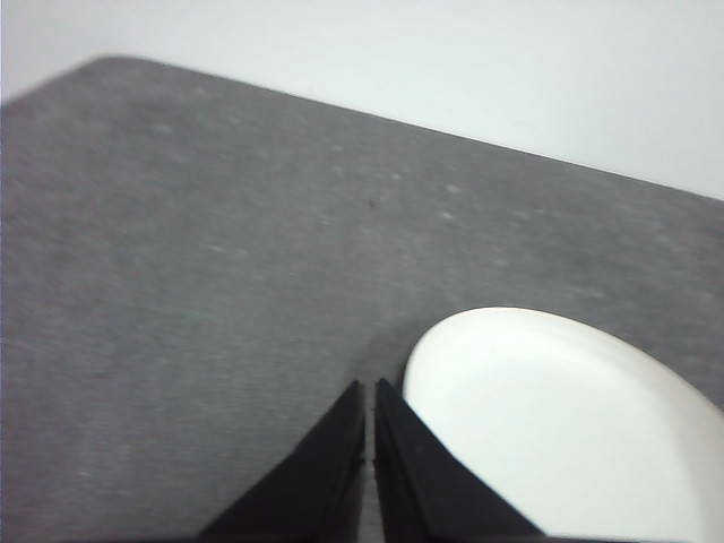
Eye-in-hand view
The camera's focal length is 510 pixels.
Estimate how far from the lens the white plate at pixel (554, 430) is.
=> 29.7 centimeters.
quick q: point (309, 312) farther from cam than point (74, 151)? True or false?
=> False.
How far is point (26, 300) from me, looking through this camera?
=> 27.5 centimeters.
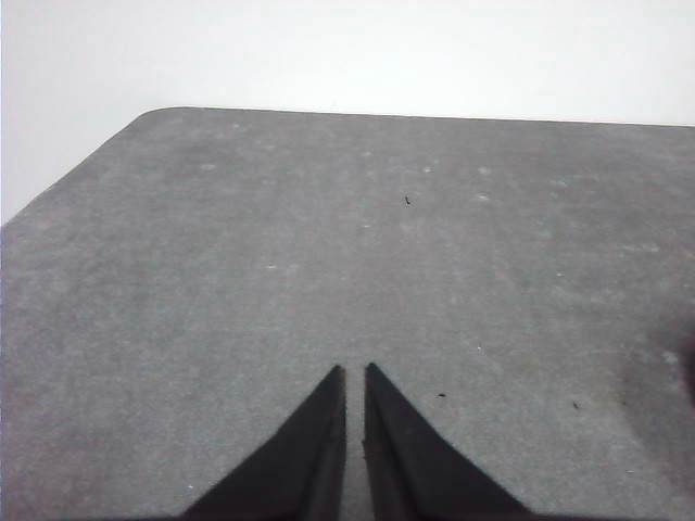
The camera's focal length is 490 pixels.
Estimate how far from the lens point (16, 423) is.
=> 24.8 centimeters.
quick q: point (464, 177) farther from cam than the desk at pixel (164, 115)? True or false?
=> False.
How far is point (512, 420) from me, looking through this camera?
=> 26.1 centimeters.
